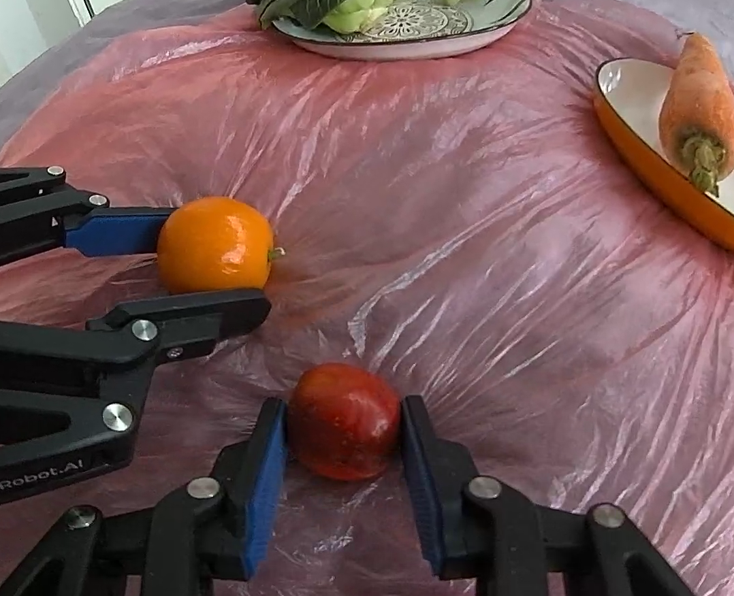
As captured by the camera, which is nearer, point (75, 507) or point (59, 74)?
point (75, 507)

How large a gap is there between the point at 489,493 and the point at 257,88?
0.673 ft

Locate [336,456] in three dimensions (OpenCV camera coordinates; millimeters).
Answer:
(-7, 40, 100)

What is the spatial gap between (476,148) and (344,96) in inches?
2.74

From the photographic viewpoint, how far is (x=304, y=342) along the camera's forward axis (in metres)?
0.128

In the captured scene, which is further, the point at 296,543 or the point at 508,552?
the point at 296,543

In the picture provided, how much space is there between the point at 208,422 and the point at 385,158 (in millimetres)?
119

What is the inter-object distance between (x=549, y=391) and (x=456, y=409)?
2.8 cm

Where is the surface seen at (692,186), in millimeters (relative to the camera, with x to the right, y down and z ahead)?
(141, -48, 135)

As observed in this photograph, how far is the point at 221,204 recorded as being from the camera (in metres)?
0.129

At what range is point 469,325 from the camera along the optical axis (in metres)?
0.125

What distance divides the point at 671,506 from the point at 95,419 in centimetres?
15.0

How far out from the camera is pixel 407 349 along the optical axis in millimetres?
123

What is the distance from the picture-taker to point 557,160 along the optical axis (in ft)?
0.544

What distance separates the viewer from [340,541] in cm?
9.6

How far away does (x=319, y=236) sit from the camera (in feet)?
0.481

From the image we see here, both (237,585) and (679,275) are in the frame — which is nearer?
(237,585)

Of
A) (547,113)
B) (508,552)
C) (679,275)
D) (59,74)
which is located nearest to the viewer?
(508,552)

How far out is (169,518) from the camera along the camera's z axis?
63 millimetres

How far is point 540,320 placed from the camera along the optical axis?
0.408 ft

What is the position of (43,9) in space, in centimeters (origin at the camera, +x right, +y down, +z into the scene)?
(-83.3, -76.9, 64.7)

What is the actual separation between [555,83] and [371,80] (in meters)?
0.108

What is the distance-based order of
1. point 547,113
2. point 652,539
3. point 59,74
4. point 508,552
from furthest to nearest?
point 59,74 → point 547,113 → point 652,539 → point 508,552
